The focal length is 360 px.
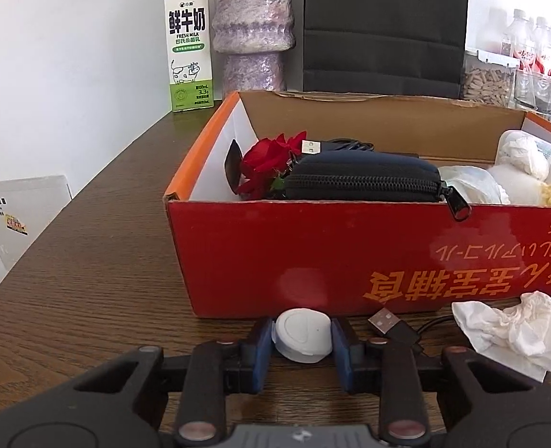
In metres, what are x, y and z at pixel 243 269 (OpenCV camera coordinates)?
(-0.014, 0.020, 0.157)

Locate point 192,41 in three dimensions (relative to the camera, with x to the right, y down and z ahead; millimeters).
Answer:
(-137, -293, 512)

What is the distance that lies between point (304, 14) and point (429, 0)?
19.4 centimetres

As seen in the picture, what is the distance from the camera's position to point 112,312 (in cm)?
18.9

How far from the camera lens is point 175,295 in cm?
20.0

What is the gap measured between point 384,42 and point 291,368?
1.617 feet

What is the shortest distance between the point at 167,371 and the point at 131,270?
146 millimetres

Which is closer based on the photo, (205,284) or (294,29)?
(205,284)

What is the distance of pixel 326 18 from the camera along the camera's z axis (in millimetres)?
466

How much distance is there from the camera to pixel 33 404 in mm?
57

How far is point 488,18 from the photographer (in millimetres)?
507

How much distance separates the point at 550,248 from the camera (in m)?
0.146

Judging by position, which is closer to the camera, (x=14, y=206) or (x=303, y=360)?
(x=303, y=360)

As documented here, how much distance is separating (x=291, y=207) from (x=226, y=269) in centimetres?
4.4

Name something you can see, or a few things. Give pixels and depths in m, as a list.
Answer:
- white round puck (303, 333): 0.148 m
- milk carton (189, 46): 0.515 m
- red cardboard box (402, 263): 0.151 m
- black paper bag (385, 9): 0.449 m
- crumpled tissue (535, 344): 0.124 m

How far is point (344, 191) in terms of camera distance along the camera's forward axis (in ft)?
0.459

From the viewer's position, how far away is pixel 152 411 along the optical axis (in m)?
0.076

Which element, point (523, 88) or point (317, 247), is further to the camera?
point (523, 88)
